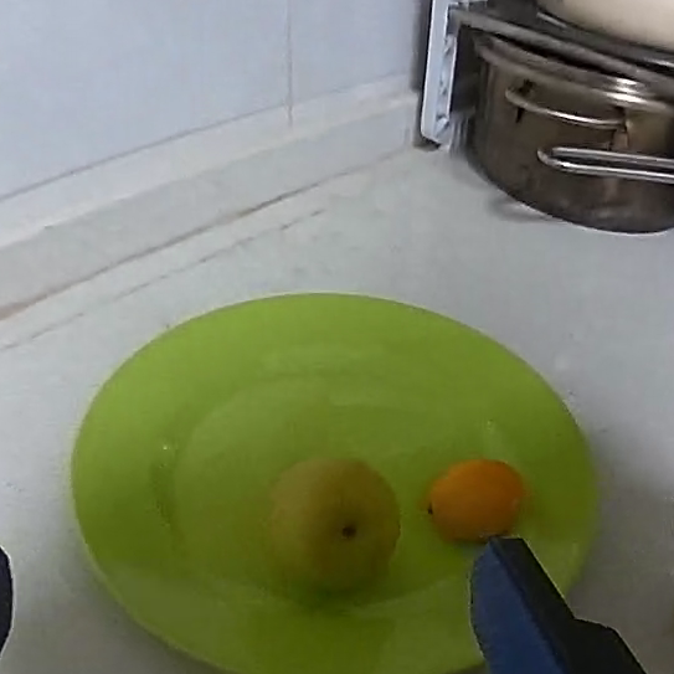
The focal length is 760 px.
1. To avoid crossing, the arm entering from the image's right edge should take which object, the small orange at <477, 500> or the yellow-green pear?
the small orange
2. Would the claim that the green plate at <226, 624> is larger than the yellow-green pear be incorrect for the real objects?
no
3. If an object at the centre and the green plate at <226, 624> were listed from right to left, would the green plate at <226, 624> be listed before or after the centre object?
after
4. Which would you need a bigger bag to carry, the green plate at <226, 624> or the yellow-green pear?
the green plate
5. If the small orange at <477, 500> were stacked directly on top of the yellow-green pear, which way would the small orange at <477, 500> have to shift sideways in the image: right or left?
left
